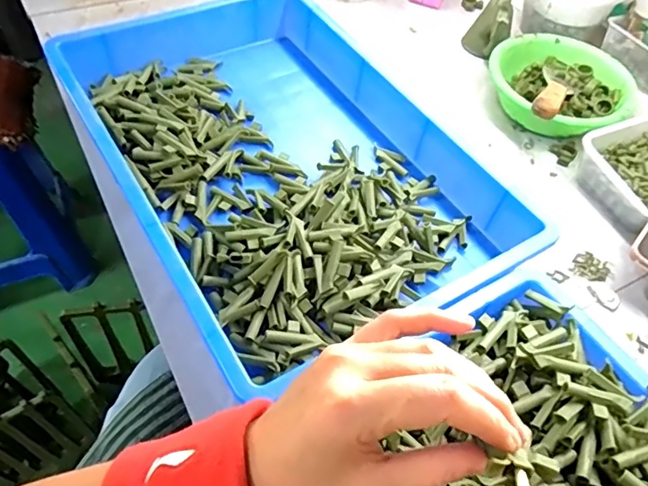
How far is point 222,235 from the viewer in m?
0.55

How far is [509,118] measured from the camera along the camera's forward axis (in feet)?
2.53

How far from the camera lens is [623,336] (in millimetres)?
560

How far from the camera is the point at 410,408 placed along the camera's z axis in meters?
0.21

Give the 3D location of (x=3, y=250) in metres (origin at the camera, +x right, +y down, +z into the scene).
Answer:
(-0.945, 0.022, 1.509)

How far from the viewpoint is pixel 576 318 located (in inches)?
18.76

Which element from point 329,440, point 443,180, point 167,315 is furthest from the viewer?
point 443,180

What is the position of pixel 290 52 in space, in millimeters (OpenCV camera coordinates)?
(-53, -299, 822)

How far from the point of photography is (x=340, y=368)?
0.757ft

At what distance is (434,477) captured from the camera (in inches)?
9.07

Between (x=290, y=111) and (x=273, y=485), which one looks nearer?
(x=273, y=485)

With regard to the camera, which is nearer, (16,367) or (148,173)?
(148,173)

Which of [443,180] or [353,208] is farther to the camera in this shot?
[443,180]

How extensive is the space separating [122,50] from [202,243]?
0.34 meters

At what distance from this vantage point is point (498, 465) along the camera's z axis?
0.22 metres

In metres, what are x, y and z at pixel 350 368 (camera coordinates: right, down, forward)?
(0.012, 0.057, 0.230)

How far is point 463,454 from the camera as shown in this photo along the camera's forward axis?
231mm

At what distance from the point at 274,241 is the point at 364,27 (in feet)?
1.67

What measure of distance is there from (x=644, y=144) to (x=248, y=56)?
0.58 m

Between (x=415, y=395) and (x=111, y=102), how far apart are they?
0.59 meters

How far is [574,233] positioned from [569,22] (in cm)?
42.0

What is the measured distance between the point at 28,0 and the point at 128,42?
267 mm

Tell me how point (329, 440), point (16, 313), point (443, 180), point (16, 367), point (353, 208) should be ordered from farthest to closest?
point (16, 313) → point (16, 367) → point (443, 180) → point (353, 208) → point (329, 440)
